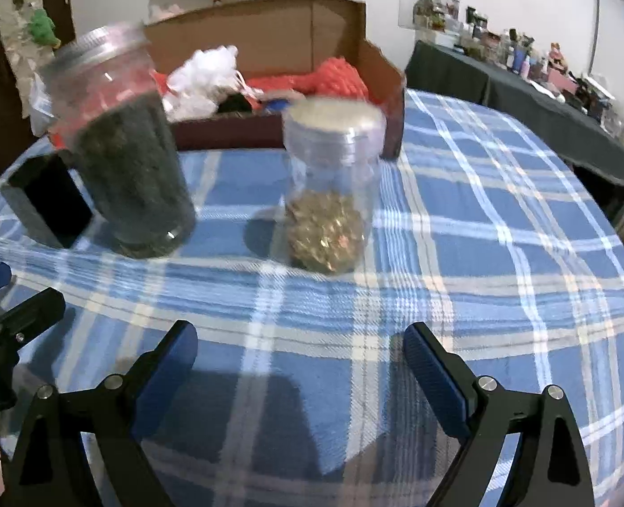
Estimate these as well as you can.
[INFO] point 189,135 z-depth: 7 in
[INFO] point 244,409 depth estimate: 4 in
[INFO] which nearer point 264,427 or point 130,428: Point 130,428
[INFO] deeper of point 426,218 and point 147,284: Point 426,218
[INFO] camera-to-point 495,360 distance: 4 in
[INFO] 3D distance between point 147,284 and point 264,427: 4 in
